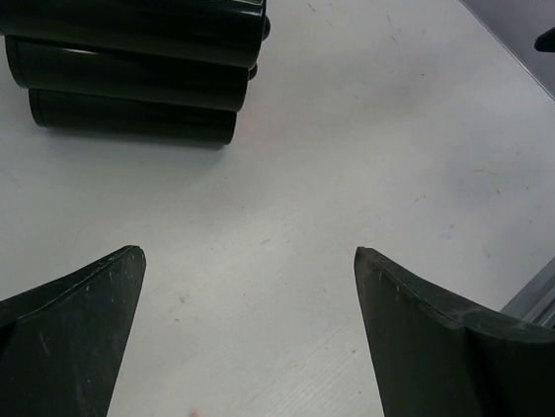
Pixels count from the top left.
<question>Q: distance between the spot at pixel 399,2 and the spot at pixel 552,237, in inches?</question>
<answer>About 16.4 inches</answer>
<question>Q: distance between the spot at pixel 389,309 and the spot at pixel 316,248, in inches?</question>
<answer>About 12.1 inches</answer>
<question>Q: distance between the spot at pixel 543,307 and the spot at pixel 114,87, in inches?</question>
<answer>About 20.5 inches</answer>
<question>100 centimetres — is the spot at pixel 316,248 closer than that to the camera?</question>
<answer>Yep</answer>
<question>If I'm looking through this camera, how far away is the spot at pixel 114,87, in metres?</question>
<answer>About 0.317 metres</answer>
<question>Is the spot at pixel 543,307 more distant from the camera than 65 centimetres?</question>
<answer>Nope</answer>
